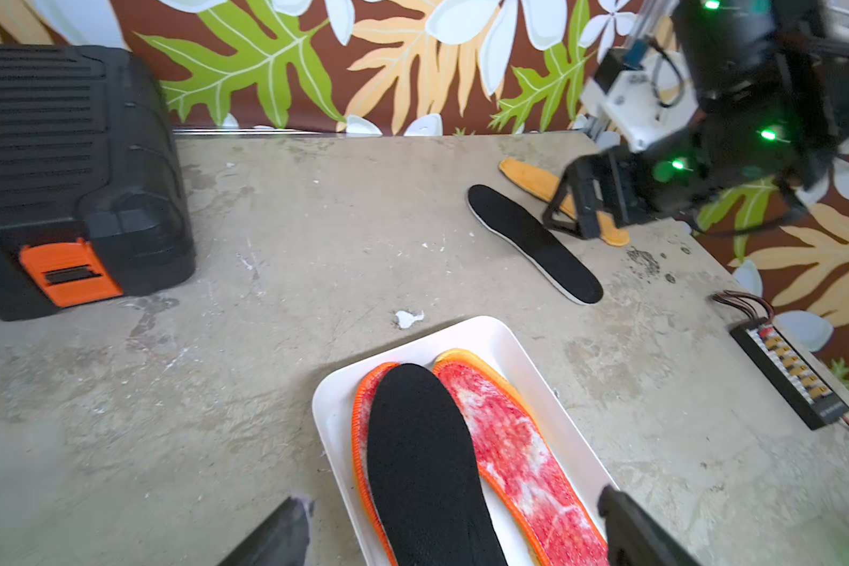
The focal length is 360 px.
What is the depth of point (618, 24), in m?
0.666
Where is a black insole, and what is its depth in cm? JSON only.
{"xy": [421, 461], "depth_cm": 26.3}
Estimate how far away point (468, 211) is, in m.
0.509
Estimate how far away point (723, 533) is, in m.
0.325
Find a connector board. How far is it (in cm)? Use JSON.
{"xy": [814, 399], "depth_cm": 43.6}
